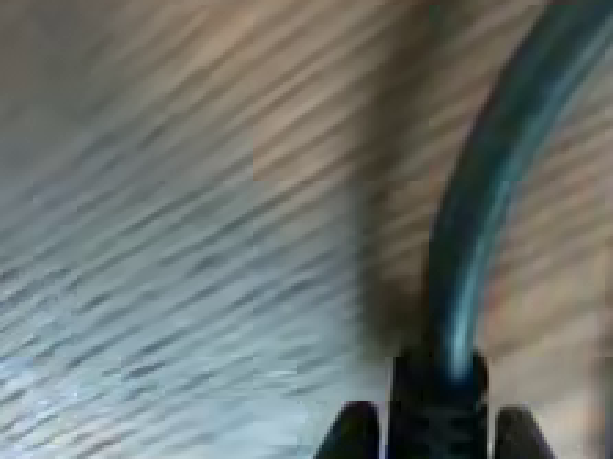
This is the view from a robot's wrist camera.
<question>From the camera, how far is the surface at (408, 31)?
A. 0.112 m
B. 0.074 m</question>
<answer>B</answer>
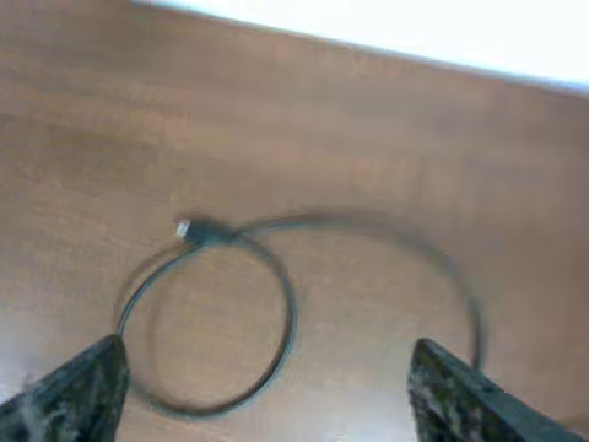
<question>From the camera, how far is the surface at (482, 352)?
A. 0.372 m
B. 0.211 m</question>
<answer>A</answer>
